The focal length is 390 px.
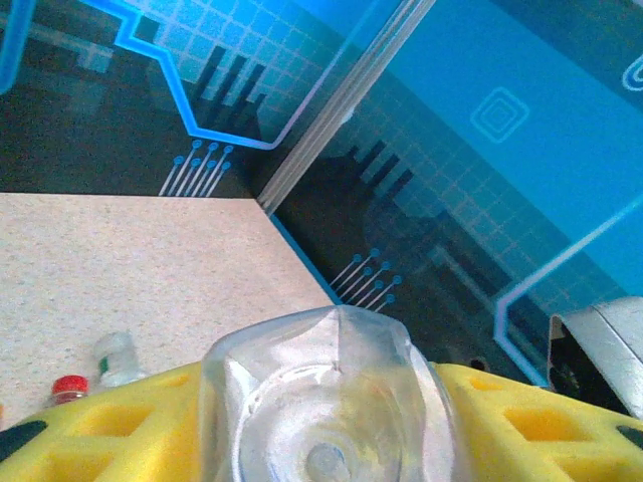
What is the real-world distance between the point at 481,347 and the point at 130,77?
71.3cm

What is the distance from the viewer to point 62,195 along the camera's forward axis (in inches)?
22.89

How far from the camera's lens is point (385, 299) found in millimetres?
812

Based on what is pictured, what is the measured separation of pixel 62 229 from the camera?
0.54 meters

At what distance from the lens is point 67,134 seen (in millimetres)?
519

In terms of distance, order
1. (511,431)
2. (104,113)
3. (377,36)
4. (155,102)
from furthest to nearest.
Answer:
(377,36) → (155,102) → (104,113) → (511,431)

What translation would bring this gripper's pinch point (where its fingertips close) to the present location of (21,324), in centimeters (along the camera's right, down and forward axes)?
(-32.9, 5.8, 32.9)

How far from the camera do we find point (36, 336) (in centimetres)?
42.3

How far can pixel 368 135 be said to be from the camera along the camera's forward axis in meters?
0.80

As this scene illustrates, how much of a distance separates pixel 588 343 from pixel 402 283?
69.4cm

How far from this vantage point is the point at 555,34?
612 mm

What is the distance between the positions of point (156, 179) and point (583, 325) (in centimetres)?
69.3

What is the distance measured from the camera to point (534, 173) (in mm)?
643

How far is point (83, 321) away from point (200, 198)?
379 mm

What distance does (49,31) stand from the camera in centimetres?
41.9

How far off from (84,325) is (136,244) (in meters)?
0.17

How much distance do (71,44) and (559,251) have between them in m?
0.74

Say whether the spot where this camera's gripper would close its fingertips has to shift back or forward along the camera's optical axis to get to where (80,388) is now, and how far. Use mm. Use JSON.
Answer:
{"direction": "forward", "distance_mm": 284}

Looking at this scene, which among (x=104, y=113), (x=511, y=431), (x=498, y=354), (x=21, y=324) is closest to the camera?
(x=511, y=431)

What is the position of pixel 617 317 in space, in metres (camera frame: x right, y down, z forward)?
(0.077, 0.020, 0.101)

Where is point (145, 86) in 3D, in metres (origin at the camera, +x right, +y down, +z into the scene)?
(-0.244, -0.213, 0.538)

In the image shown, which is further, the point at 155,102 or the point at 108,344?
the point at 155,102

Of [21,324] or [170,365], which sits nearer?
[21,324]

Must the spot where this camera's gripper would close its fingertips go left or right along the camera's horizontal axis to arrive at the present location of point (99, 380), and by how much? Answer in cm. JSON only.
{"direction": "left", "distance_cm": 23.7}

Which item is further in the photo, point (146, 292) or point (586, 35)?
point (586, 35)

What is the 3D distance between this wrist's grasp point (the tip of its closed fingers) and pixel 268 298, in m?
0.63

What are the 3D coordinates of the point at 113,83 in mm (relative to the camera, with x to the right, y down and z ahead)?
(-272, -205, 506)
